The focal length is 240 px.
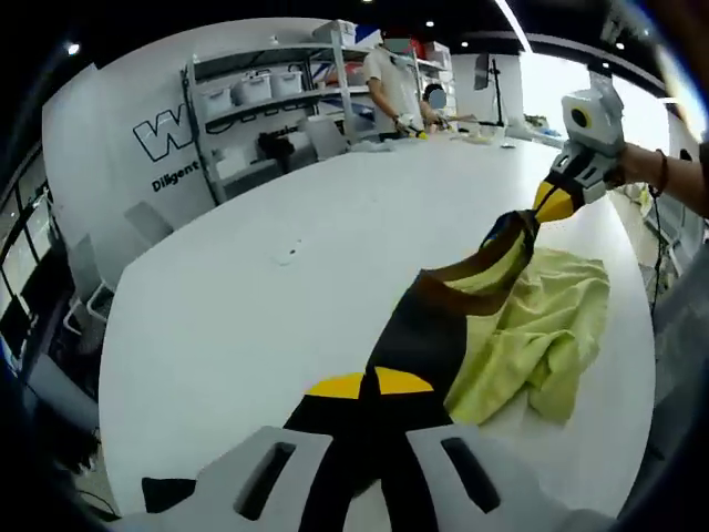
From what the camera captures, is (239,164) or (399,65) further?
(239,164)

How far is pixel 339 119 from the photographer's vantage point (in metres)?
2.18

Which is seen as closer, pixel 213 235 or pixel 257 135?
pixel 213 235

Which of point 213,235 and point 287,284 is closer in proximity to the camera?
point 287,284

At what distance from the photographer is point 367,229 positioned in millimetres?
408

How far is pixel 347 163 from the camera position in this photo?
88.6cm

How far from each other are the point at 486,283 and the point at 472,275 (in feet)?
0.04

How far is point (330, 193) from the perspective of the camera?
0.60 meters

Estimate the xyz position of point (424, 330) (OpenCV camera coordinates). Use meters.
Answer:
(0.039, 0.039, 0.135)

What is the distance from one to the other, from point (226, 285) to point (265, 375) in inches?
7.81

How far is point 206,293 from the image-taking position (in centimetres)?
33.2

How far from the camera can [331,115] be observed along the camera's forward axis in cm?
218.7

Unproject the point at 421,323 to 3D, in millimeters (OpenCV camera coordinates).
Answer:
(38, 35, 139)

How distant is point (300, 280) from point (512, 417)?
0.30 meters

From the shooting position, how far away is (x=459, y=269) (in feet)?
0.54

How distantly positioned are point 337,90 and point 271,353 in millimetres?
2548

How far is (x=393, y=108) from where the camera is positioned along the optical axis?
4.284 ft
